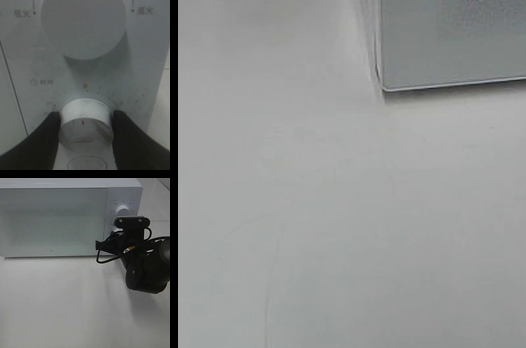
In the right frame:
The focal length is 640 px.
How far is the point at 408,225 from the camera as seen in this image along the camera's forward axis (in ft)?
1.461

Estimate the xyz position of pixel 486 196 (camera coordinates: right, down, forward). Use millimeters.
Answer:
(96, 16, 458)

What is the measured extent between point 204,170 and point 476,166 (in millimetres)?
205

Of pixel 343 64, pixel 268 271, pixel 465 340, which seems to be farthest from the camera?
pixel 343 64

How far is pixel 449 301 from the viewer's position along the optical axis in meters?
0.402

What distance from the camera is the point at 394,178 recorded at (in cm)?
47.6

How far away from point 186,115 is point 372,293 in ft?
0.763

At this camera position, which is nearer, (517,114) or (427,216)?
(427,216)

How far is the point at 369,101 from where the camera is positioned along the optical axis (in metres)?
0.535

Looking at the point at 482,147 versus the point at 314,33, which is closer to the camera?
the point at 482,147

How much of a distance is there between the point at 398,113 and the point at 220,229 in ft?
0.560

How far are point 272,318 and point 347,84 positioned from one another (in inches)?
8.94

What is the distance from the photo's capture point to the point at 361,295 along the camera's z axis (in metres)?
0.411

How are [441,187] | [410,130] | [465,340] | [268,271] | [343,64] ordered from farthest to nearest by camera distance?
[343,64] > [410,130] > [441,187] > [268,271] > [465,340]

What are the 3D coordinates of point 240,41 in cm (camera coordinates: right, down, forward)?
(-10.3, -12.2, 60.3)

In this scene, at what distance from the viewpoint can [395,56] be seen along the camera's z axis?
491 mm

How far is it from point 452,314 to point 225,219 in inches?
6.86

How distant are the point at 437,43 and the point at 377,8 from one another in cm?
5.4

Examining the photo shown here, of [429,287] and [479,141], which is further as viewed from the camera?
[479,141]

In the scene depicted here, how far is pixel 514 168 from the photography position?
1.554 ft

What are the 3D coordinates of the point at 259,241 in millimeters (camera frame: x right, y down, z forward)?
(-63, 47, 446)

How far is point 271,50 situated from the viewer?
23.26 inches

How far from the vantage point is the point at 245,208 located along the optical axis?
0.467 metres
